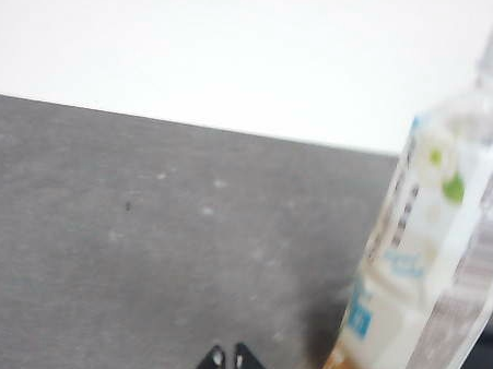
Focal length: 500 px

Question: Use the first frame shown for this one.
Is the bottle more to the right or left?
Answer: right

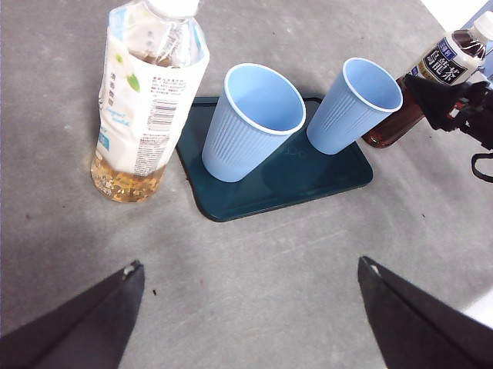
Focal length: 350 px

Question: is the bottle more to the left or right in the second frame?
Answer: left

